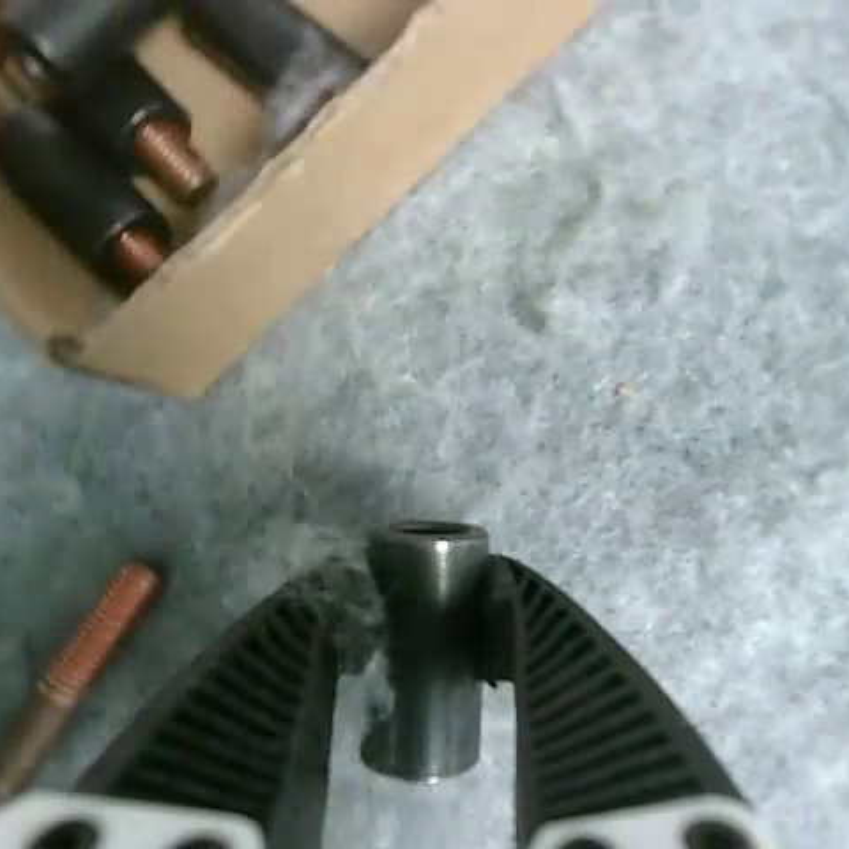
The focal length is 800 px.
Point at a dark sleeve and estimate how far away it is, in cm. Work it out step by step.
Pixel: (428, 692)
Edge pixels: (383, 651), (488, 653)
Apparent size = sqrt((488 - 383)^2 + (653 - 651)^2) = 105 px
Real size ≈ 1.5 cm
Distance = focal length * real size / apparent size = 800 * 1.5 / 105 = 11.4 cm
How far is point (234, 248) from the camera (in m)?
0.126
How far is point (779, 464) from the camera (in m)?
0.153
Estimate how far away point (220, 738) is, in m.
0.085
